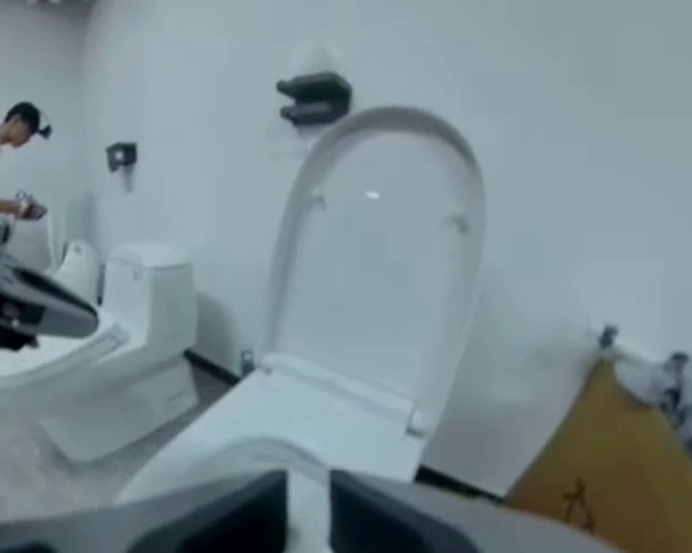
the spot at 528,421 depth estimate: 60 centimeters
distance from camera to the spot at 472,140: 58 centimeters
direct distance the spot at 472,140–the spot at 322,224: 39 centimeters
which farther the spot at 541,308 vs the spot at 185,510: The spot at 541,308
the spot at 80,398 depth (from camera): 52 centimeters
